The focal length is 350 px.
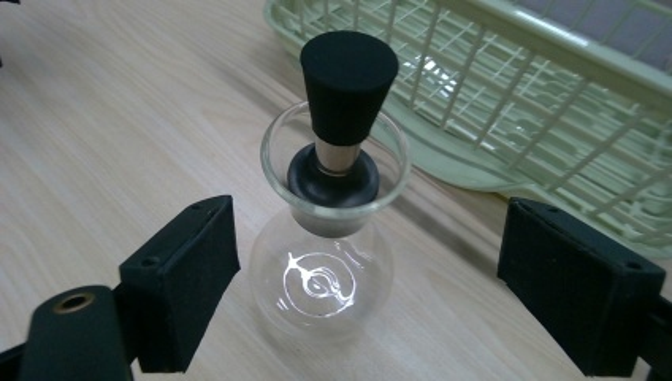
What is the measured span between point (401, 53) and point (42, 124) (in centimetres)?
33.8

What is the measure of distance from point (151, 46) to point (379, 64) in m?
0.37

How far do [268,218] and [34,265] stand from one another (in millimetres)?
160

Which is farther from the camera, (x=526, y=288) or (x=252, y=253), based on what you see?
(x=252, y=253)

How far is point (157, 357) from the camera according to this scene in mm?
69

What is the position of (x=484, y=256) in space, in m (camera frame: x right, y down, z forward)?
(0.115, 0.051, 0.265)

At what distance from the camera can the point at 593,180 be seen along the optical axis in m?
0.28

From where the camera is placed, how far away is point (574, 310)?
0.07 metres

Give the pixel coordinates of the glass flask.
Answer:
(324, 277)

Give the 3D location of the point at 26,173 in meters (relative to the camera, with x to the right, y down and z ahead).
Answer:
(-0.245, -0.013, 0.271)

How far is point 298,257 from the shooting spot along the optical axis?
0.25 m

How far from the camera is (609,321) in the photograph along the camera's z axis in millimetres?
67

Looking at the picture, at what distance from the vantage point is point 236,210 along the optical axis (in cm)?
26.9

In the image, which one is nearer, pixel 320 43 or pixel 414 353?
pixel 320 43

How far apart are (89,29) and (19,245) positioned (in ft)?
0.84

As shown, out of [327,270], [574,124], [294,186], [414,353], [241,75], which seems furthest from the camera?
[241,75]

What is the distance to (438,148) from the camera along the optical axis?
1.014 ft

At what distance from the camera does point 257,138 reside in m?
0.31
